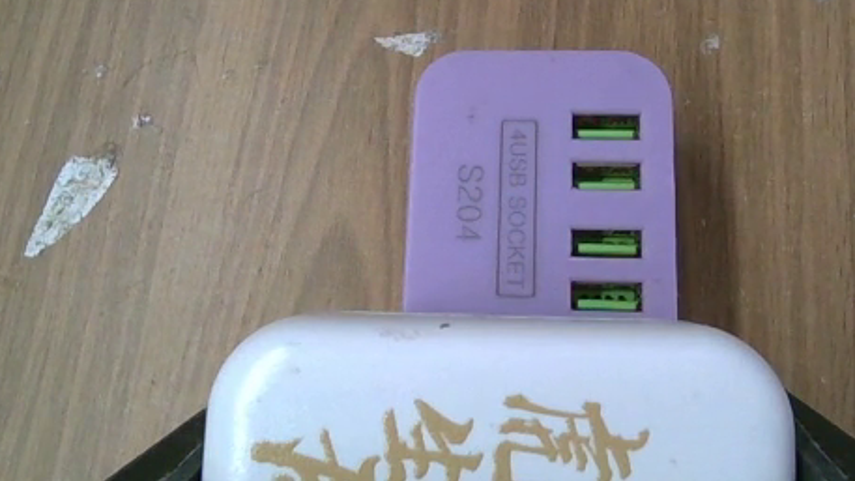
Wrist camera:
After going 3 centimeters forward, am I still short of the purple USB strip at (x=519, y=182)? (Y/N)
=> Y
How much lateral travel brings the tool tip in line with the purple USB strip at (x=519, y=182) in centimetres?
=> 0.5 centimeters right
